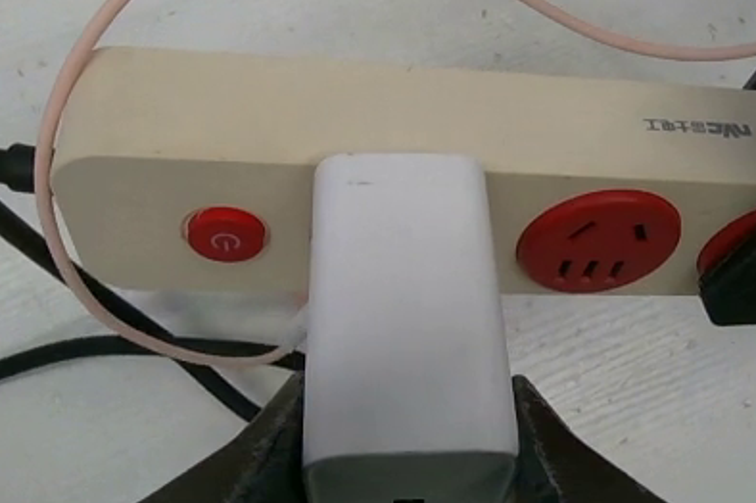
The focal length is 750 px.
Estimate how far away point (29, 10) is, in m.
0.275
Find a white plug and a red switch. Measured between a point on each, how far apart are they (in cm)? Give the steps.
White plug: pixel (409, 440), depth ≈ 10.3 cm
Red switch: pixel (223, 233), depth ≈ 14.5 cm
Difference in the image plane ≈ 4.9 cm
Depth difference = 14.5 - 10.3 = 4.2 cm
Straight-line distance = sqrt(difference in the image plane^2 + depth difference^2) = sqrt(4.9^2 + 4.2^2) = 6.5 cm
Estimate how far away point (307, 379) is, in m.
0.108
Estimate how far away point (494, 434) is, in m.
0.104
